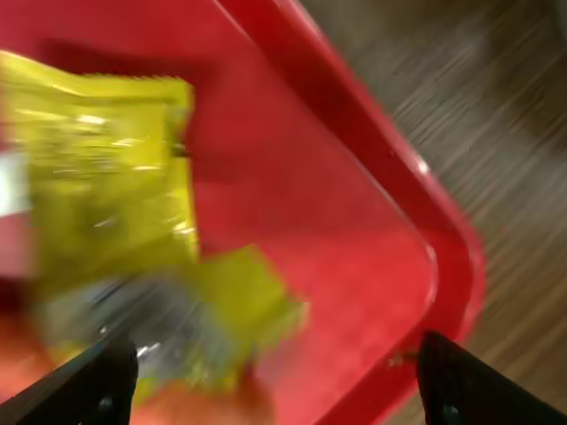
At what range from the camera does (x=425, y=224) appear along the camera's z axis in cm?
16.4

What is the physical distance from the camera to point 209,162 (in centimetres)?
13.7

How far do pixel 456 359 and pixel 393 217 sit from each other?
3.62 inches

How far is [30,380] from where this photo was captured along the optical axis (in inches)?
4.62

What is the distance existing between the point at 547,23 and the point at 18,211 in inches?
8.39

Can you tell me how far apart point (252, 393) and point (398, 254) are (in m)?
0.086

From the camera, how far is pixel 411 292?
0.584 feet

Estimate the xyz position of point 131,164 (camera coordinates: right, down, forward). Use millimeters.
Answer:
(-46, -15, 116)

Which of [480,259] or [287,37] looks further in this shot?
[480,259]

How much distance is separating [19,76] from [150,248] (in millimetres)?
60

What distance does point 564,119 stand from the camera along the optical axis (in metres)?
0.173

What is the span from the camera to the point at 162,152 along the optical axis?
0.389ft

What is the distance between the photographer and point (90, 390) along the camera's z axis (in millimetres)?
72

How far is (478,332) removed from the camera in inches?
7.84

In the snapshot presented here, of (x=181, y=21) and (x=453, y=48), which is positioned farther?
(x=453, y=48)

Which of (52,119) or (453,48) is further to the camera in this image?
(453,48)

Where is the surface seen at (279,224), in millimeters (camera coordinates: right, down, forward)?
(-2, 5, 151)
